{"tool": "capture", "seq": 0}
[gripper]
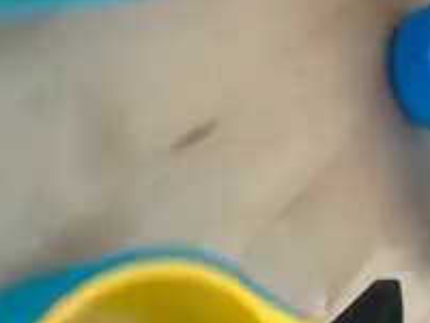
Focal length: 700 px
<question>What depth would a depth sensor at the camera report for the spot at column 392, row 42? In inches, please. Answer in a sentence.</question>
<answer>The distance from the camera to the spot at column 392, row 42 is 13.0 inches.</answer>
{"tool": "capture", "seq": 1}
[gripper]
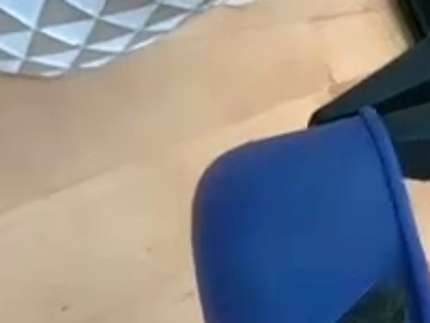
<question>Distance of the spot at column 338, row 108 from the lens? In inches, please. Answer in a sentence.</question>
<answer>The estimated depth of the spot at column 338, row 108 from the camera is 7.7 inches.</answer>
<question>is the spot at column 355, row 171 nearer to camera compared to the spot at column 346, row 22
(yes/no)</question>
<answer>yes</answer>
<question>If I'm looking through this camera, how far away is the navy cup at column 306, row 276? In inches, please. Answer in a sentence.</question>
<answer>Seen from the camera, the navy cup at column 306, row 276 lies at a depth of 5.9 inches.</answer>
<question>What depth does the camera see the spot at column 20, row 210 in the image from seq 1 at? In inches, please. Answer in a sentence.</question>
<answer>The spot at column 20, row 210 in the image from seq 1 sits 10.4 inches from the camera.</answer>
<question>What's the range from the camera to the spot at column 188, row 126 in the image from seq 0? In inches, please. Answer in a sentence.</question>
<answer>The z-distance from the camera to the spot at column 188, row 126 in the image from seq 0 is 10.1 inches.</answer>
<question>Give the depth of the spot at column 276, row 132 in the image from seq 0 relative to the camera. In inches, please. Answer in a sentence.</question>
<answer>The depth at the spot at column 276, row 132 in the image from seq 0 is 11.1 inches.</answer>
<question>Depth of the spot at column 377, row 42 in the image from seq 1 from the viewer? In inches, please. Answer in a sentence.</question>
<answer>Along the camera's viewing axis, the spot at column 377, row 42 in the image from seq 1 is 22.0 inches out.</answer>
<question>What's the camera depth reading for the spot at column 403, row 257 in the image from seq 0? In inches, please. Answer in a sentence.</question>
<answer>In camera coordinates, the spot at column 403, row 257 in the image from seq 0 has a depth of 12.7 inches.</answer>
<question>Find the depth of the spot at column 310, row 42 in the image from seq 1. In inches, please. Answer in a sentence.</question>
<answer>The distance between the camera and the spot at column 310, row 42 in the image from seq 1 comes out to 18.7 inches.</answer>
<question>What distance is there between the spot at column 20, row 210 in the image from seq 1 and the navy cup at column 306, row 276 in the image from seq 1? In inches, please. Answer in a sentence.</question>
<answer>The distance from the spot at column 20, row 210 in the image from seq 1 to the navy cup at column 306, row 276 in the image from seq 1 is 5.6 inches.</answer>
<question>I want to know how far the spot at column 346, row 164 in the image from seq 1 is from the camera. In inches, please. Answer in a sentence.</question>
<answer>The range from the camera to the spot at column 346, row 164 in the image from seq 1 is 6.1 inches.</answer>
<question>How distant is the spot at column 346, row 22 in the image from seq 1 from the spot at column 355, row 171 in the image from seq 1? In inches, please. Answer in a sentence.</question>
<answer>The distance of the spot at column 355, row 171 in the image from seq 1 from the spot at column 346, row 22 in the image from seq 1 is about 15.7 inches.</answer>
